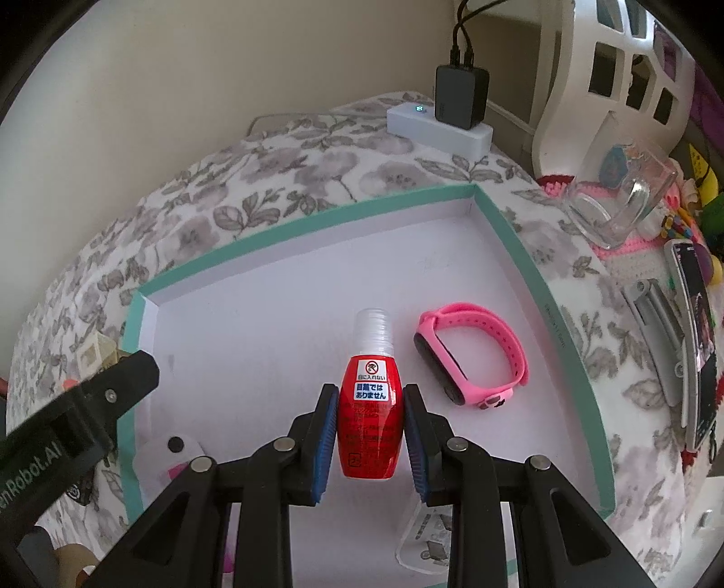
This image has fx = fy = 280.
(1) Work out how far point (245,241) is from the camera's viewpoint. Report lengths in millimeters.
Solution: Its depth is about 181 mm.
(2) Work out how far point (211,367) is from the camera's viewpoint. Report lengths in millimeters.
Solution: Its depth is about 170 mm.
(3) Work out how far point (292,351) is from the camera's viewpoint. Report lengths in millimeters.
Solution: Its depth is about 168 mm.
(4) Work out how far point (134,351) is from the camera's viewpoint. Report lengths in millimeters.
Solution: Its depth is about 166 mm.
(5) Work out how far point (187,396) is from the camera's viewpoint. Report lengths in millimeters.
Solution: Its depth is about 163 mm.
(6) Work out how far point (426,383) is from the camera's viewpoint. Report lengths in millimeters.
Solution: Its depth is about 149 mm.
